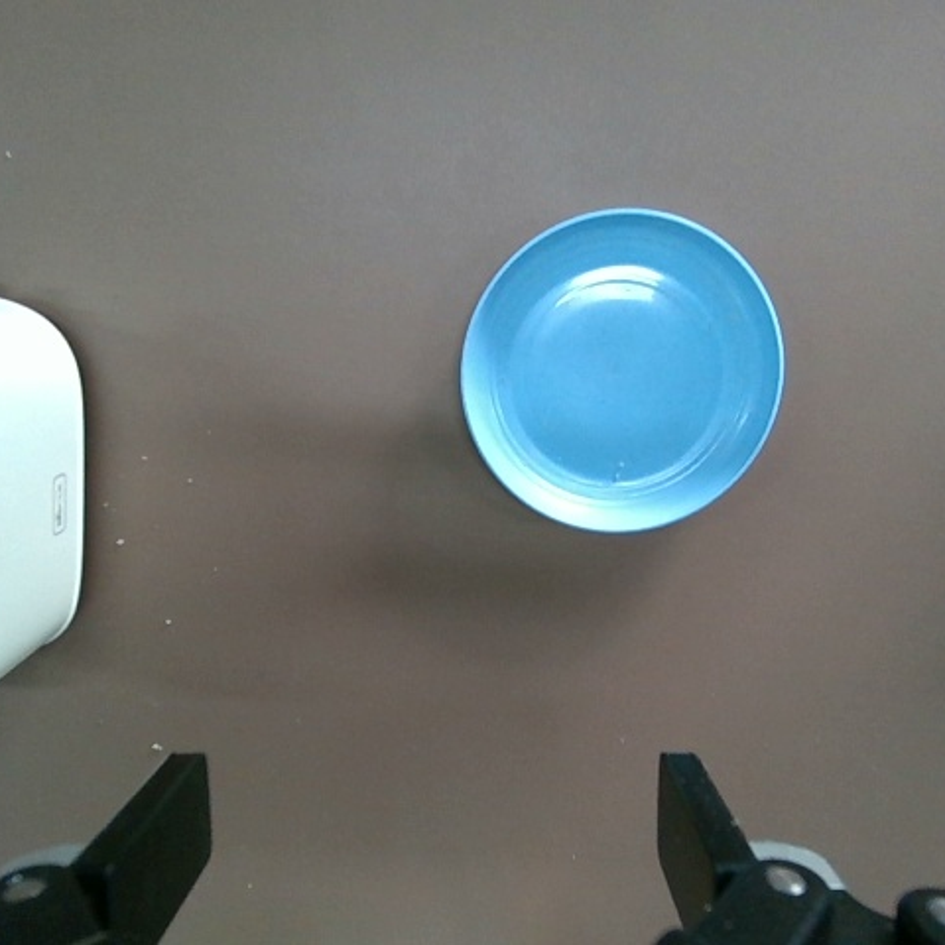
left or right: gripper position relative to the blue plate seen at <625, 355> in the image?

Left.

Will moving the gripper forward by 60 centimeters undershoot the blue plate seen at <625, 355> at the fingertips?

No.

